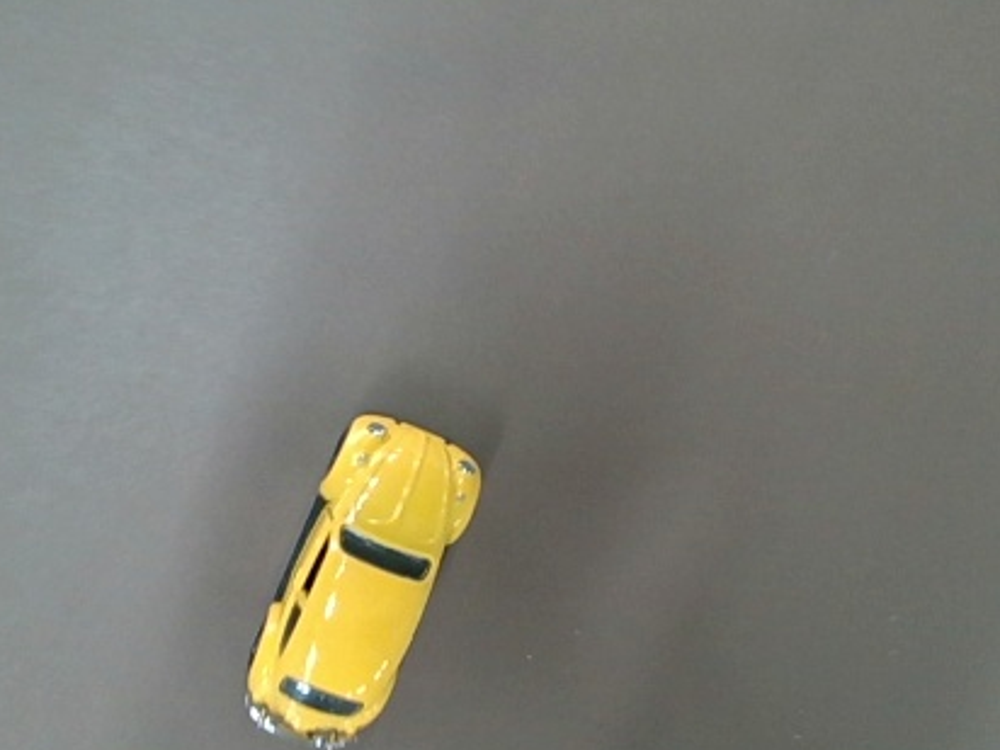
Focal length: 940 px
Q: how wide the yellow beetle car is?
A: about 4.5 centimetres
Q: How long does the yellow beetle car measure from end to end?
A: about 10.8 centimetres
